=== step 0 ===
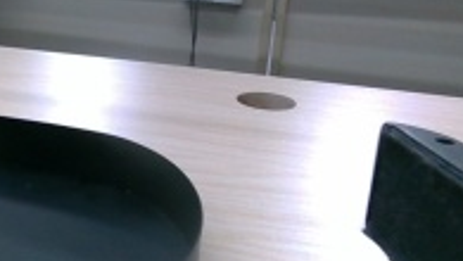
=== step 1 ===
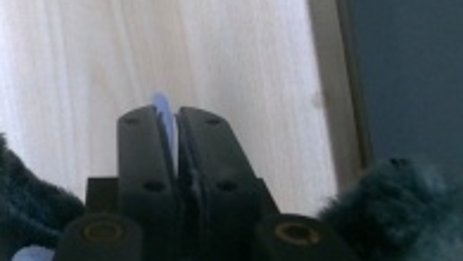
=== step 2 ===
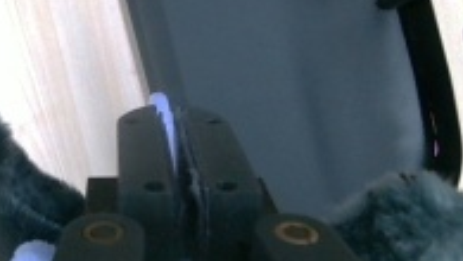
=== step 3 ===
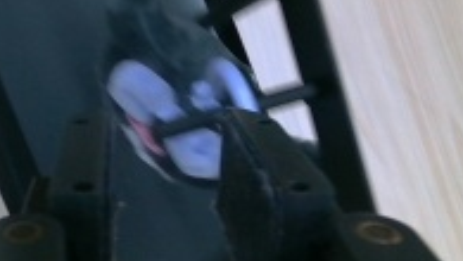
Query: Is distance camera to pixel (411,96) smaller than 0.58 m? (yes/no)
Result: Yes
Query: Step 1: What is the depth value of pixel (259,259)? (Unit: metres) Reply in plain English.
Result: Somewhere near 0.07 m.
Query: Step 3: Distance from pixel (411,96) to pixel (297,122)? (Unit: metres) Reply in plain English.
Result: roughly 0.07 m
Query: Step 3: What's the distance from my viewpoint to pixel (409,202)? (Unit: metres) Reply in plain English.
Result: 0.35 m.
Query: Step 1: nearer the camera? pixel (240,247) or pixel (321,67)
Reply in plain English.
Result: The closer one is pixel (240,247).
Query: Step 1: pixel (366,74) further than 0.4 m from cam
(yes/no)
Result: No
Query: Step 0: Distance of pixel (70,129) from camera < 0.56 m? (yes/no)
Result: Yes
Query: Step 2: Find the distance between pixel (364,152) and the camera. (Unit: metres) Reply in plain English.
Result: 0.33 m, roughly.
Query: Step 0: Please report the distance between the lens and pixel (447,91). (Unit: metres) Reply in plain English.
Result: Estimated at 1.39 m.
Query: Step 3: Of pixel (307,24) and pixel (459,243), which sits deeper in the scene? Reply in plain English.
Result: Pixel (459,243) is the more distant one.
